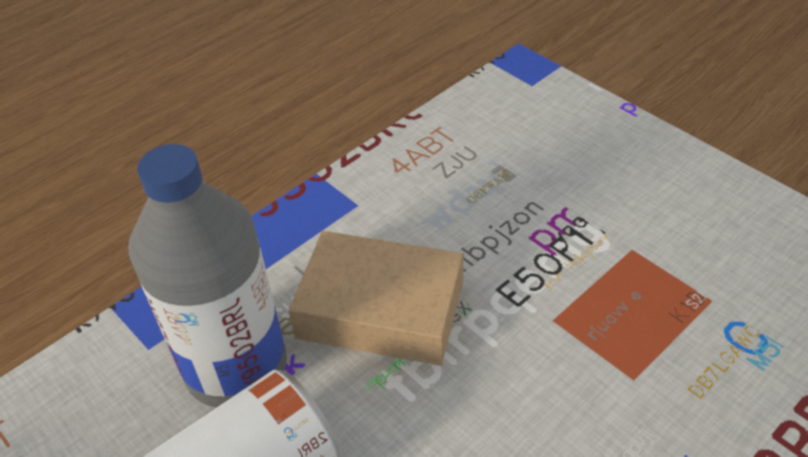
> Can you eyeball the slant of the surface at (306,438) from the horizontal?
47 degrees.
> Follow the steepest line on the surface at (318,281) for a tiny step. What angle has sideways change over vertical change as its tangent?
90 degrees.
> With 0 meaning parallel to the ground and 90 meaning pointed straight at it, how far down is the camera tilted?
48 degrees.
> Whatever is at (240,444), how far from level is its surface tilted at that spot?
15 degrees.
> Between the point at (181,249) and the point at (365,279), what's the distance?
0.15 m.
